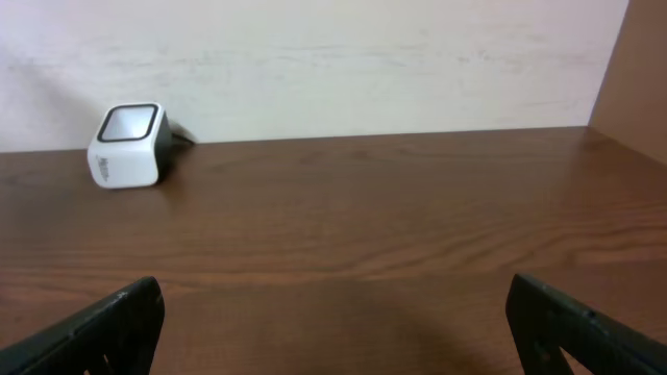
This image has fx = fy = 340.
- Where along the depth axis is the spot at <569, 239>, counting from the camera?
[1] 35.5 centimetres
[2] 69.1 centimetres
- 1
- Where along the depth axis is the spot at <469, 294>, counting from the camera?
[1] 29.8 centimetres
[2] 15.8 centimetres
[3] 56.2 centimetres
- 1
- Where along the depth axis is the spot at <428, 260>, counting from the camera?
[1] 33.5 centimetres
[2] 55.2 centimetres
- 1
- Where along the depth axis is the spot at <510, 270>, counting from the camera?
[1] 89.8 centimetres
[2] 63.6 centimetres
[3] 32.0 centimetres
[4] 45.1 centimetres
- 3
- Where along the depth axis is the spot at <132, 257>, counting from the camera?
[1] 4.4 centimetres
[2] 8.8 centimetres
[3] 35.1 centimetres
[4] 17.6 centimetres
- 3
- Where along the depth axis is the spot at <48, 289>, counting from the camera?
[1] 55.7 centimetres
[2] 97.8 centimetres
[3] 31.7 centimetres
[4] 171.7 centimetres
- 3
